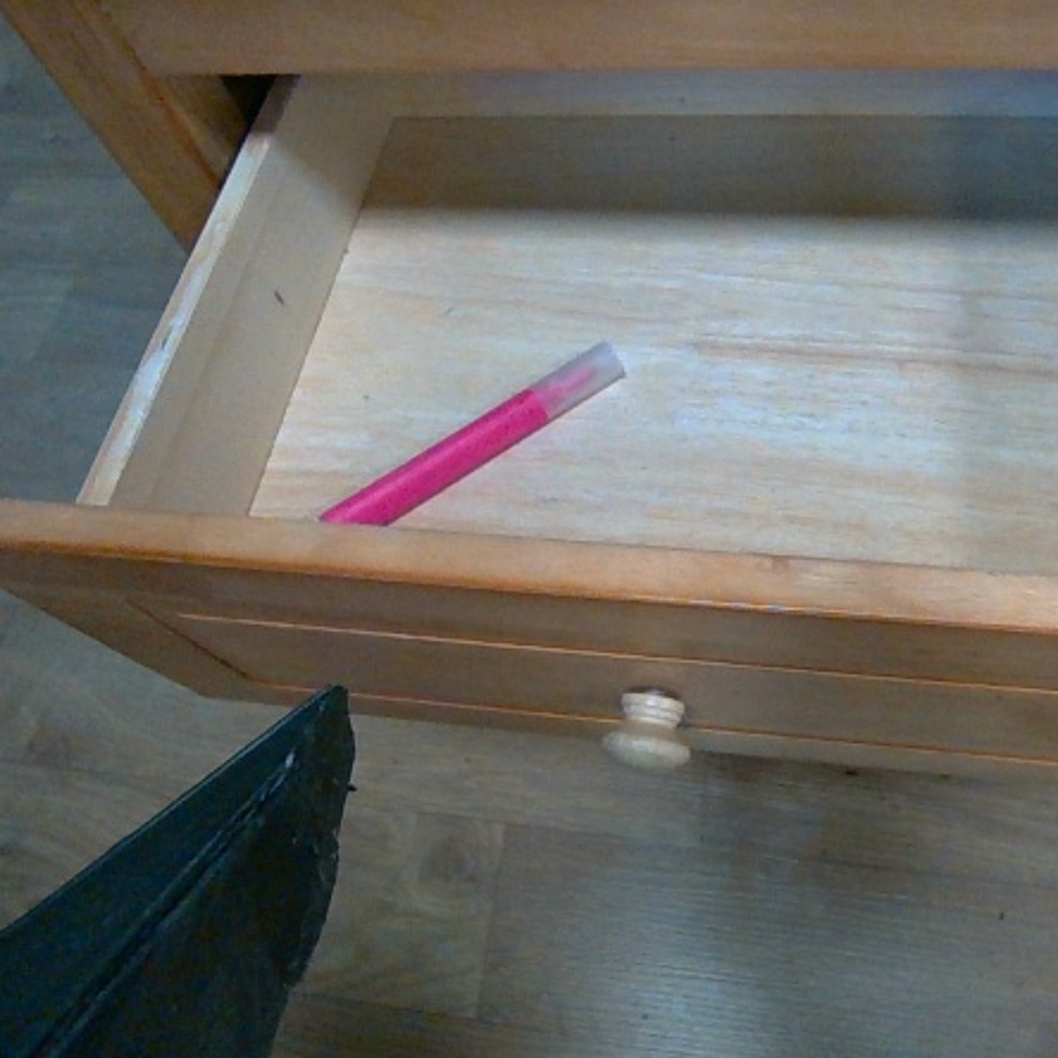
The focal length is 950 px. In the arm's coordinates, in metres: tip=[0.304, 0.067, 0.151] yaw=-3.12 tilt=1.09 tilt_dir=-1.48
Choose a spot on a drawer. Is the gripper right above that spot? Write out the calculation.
Drawer: pixel (949, 463)
Where the gripper would land: (775, 1018)
Gap right in the image: about 0.073 m
Gap up in the image: about 0.153 m
Image right, in the arm's axes = (cos(yaw), sin(yaw)) = (cos(-3.12), sin(-3.12)) = (-1.000, -0.022)
Image up, in the arm's axes = (-sin(yaw), cos(yaw)) = (0.022, -1.000)
Move = gap right * image right + gap up * image up = 0.073 * (-1.000, -0.022) + 0.153 * (0.022, -1.000) = (-0.070, -0.155) m
New position = tip + move = (0.304, 0.067) + (-0.070, -0.155) = (0.234, -0.088) m
Length of the move = sqrt((-0.070)^2 + (-0.155)^2) = 0.170 m
Lined up (within 0.02 m)? 0.170 >= 0.02, so no
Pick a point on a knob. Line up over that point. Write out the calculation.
Knob: pixel (649, 742)
Where the gripper would land: (775, 1018)
Gap right in the image: about -0.027 m
Gap up in the image: about 0.046 m
Image right, in the arm's axes = (cos(yaw), sin(yaw)) = (cos(-3.12), sin(-3.12)) = (-1.000, -0.022)
Image up, in the arm's axes = (-sin(yaw), cos(yaw)) = (0.022, -1.000)
Move = gap right * image right + gap up * image up = -0.027 * (-1.000, -0.022) + 0.046 * (0.022, -1.000) = (0.028, -0.045) m
New position = tip + move = (0.304, 0.067) + (0.028, -0.045) = (0.332, 0.022) m
Length of the move = sqrt(0.028^2 + (-0.045)^2) = 0.053 m
Already lined up (within 0.02 m)? 0.053 >= 0.02, so no
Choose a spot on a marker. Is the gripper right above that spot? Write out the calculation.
Marker: pixel (432, 473)
Where the gripper would land: (775, 1018)
Gap right in the image: about -0.109 m
Gap up in the image: about 0.153 m
Image right, in the arm's axes = (cos(yaw), sin(yaw)) = (cos(-3.12), sin(-3.12)) = (-1.000, -0.022)
Image up, in the arm's axes = (-sin(yaw), cos(yaw)) = (0.022, -1.000)
Move = gap right * image right + gap up * image up = -0.109 * (-1.000, -0.022) + 0.153 * (0.022, -1.000) = (0.112, -0.151) m
New position = tip + move = (0.304, 0.067) + (0.112, -0.151) = (0.416, -0.084) m
Length of the move = sqrt(0.112^2 + (-0.151)^2) = 0.188 m
Lined up (within 0.02 m)? 0.188 >= 0.02, so no
